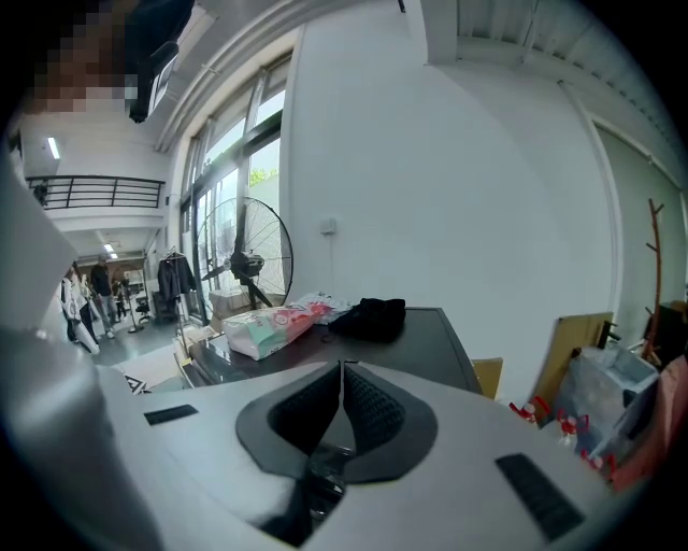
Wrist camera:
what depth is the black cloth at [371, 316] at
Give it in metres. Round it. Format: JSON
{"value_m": 0.43}
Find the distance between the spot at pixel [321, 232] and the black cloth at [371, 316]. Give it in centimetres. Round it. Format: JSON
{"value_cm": 68}
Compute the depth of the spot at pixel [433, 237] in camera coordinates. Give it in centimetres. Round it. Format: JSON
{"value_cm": 73}
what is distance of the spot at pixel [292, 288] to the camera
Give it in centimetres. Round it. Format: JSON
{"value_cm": 111}
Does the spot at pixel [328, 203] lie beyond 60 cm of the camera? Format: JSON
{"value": true}
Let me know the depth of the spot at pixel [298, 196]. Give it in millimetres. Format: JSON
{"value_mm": 988}
